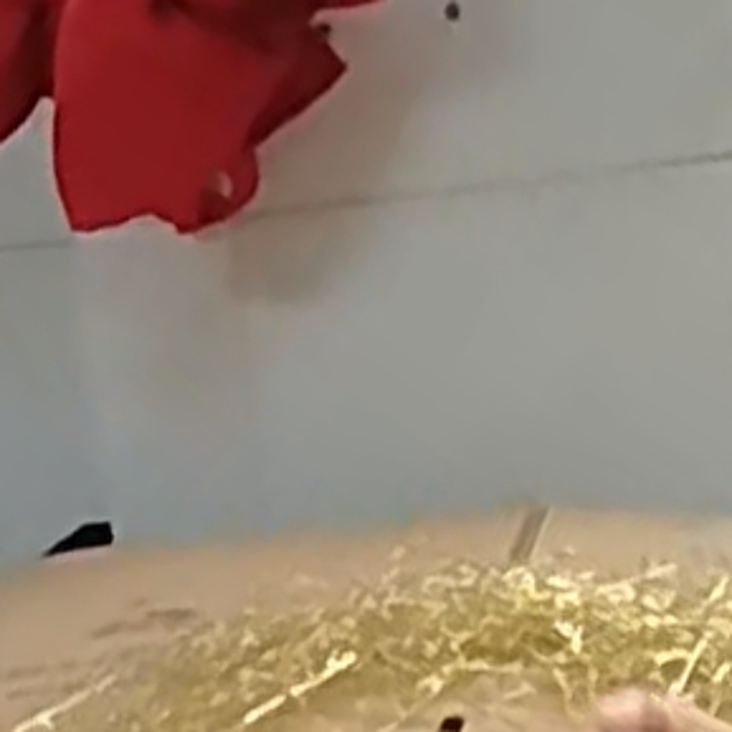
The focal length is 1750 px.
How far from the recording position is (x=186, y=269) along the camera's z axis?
88.0 centimetres

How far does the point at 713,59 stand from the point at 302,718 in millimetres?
452

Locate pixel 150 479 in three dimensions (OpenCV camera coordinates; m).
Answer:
(-0.115, 0.061, 0.925)

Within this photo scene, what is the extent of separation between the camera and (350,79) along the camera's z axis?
0.861 m

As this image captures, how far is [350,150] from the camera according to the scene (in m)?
0.866

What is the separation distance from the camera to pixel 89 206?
0.778 m

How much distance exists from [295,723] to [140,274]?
40.5 cm

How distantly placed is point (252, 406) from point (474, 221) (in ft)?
0.476

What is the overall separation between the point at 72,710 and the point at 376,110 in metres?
0.381

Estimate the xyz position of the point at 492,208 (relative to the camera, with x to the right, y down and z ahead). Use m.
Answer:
(0.062, -0.076, 0.867)

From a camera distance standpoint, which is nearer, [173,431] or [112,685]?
[112,685]

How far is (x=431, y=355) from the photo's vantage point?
86.7 cm

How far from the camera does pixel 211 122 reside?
2.582 feet

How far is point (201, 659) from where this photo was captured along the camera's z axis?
23.86 inches

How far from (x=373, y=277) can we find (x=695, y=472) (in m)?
0.185

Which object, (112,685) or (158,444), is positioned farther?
(158,444)

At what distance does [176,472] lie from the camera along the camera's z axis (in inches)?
35.91

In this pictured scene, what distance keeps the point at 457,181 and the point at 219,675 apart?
1.174ft

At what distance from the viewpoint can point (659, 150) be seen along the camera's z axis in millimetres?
863

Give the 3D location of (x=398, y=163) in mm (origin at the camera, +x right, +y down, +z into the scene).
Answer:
(16, -99, 868)
